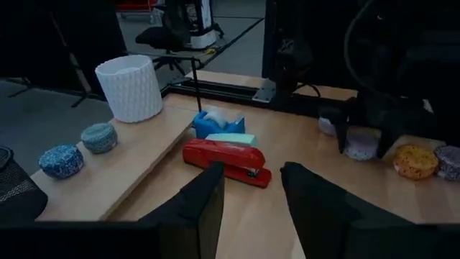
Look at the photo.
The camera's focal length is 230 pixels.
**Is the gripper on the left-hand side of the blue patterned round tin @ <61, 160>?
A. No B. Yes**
A

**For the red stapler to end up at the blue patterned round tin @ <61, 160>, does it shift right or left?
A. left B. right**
A

